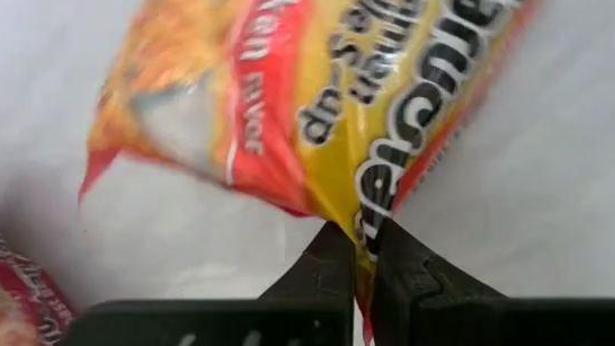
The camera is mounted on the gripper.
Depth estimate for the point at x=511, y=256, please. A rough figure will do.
Approx. 0.12 metres
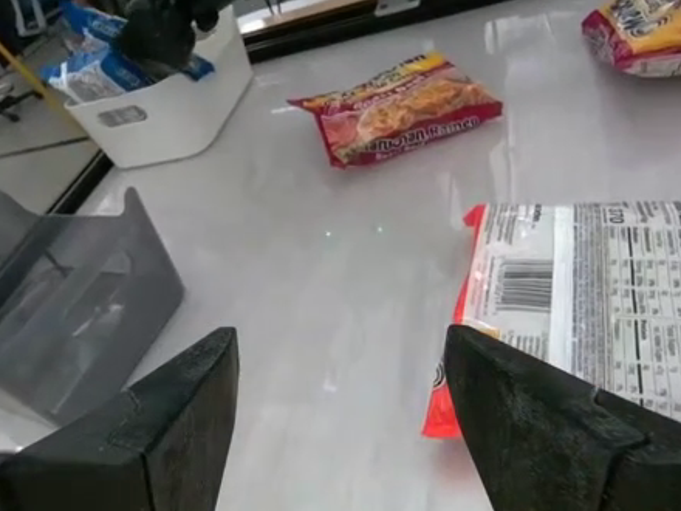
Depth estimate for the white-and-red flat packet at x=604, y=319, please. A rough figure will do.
Approx. 0.21 metres
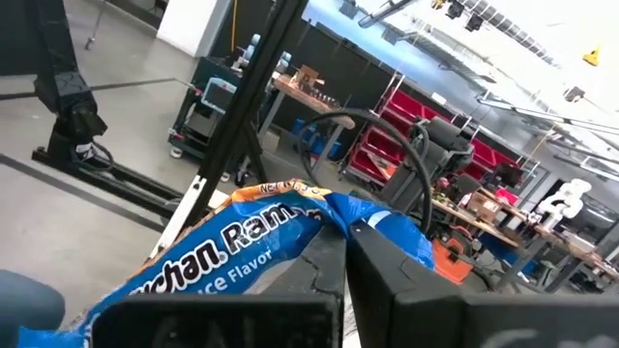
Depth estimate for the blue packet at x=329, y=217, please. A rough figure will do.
Approx. 0.10 metres
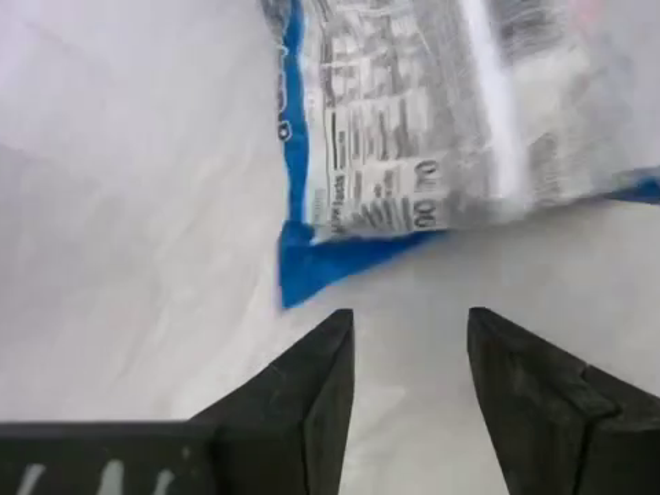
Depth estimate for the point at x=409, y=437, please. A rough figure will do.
Approx. 0.15 metres
